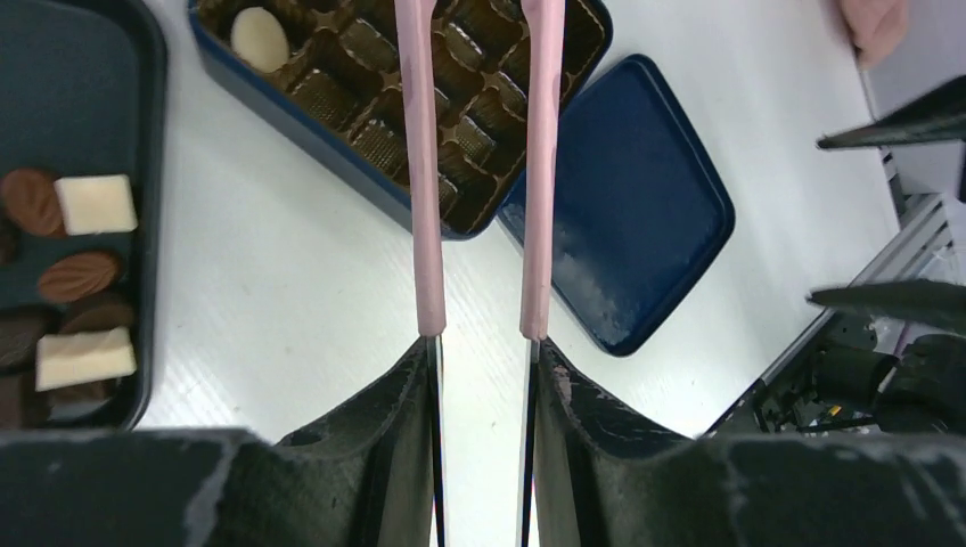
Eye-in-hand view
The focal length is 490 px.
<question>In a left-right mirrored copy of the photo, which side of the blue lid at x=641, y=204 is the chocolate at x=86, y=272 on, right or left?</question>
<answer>right</answer>
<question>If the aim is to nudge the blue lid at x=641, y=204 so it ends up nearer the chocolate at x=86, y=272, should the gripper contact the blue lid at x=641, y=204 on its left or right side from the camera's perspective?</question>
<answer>right</answer>
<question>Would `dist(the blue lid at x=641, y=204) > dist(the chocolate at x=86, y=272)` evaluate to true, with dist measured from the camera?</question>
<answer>yes</answer>
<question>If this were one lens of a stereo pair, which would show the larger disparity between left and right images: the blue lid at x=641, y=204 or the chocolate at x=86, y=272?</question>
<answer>the chocolate</answer>
